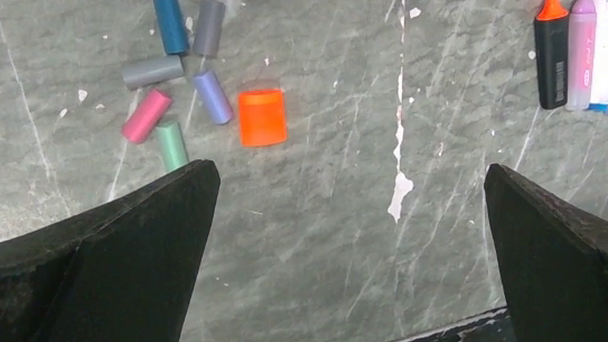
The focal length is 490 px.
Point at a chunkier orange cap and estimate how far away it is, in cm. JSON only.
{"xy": [261, 116], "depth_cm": 28.3}
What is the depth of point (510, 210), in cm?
12.4
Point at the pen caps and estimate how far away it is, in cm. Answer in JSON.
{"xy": [213, 95], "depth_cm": 27.5}
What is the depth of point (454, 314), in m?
0.405
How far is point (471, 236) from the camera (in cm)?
39.5
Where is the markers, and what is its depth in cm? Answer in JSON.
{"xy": [607, 44], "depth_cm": 39.9}
